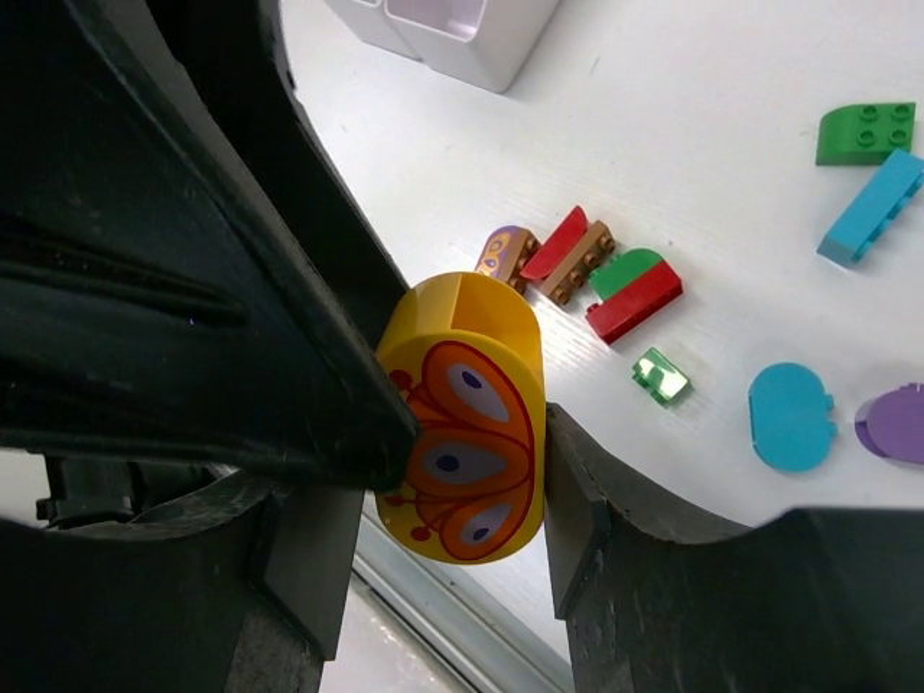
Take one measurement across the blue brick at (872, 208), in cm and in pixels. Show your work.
True size ≈ 2.5 cm
Edges: (856, 195), (889, 222)
Size in pixels = √((889 − 856)² + (222 − 195)²) = 43 px
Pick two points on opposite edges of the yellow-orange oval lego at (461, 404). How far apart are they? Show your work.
True size ≈ 6.5 cm
Edges: (461, 272), (461, 563)
Size in pixels = 563 − 272 = 291 px
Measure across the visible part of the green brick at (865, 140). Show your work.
True size ≈ 3.6 cm
Edges: (865, 104), (865, 165)
Size in pixels = 165 − 104 = 61 px
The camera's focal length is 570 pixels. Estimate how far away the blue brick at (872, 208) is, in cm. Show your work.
Distance = focal length × true size / size in pixels = 570 × 2.5 / 43 = 33.1 cm
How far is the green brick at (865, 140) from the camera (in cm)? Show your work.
Distance = focal length × true size / size in pixels = 570 × 3.6 / 61 = 33.6 cm
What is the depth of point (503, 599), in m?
0.400
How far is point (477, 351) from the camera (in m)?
0.107
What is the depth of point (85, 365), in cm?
8.1
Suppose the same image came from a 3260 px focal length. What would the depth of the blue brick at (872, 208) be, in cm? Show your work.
Distance = focal length × true size / size in pixels = 3260 × 2.5 / 43 = 189.5 cm
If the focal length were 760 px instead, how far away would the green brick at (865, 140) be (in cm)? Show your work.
Distance = focal length × true size / size in pixels = 760 × 3.6 / 61 = 44.9 cm
